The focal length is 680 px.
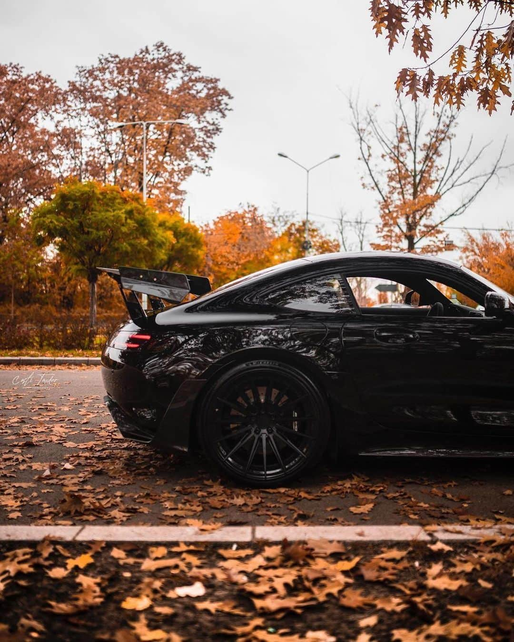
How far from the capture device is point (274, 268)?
4.79 metres

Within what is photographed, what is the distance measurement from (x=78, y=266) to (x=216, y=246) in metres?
22.9

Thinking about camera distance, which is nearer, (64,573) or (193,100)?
(64,573)

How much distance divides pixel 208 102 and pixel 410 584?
3506 centimetres

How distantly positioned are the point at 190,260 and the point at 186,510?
2922cm

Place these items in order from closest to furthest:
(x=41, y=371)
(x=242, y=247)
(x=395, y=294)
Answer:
(x=395, y=294) < (x=41, y=371) < (x=242, y=247)

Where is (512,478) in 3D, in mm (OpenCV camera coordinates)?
(1733, 1069, 4594)

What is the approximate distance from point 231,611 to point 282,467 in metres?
1.69

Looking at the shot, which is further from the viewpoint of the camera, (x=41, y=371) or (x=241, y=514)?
(x=41, y=371)

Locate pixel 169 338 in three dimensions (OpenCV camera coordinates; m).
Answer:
(-0.57, 0.12, 4.42)

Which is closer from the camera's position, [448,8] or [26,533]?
[26,533]

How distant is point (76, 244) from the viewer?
62.0 ft

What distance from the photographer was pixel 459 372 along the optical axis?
14.2 ft

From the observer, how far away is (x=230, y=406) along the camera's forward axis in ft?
14.1

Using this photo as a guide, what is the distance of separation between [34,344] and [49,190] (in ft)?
66.1

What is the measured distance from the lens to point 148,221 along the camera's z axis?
21.1 m

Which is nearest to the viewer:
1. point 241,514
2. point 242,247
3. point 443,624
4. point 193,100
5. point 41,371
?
point 443,624

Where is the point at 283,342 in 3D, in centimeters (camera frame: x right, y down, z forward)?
(17, 14, 436)

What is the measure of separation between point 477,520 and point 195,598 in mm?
1720

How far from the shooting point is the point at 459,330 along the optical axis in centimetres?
439

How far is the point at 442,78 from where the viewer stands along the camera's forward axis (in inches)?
249

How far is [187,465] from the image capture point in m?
4.96

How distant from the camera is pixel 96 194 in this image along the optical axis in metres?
19.3
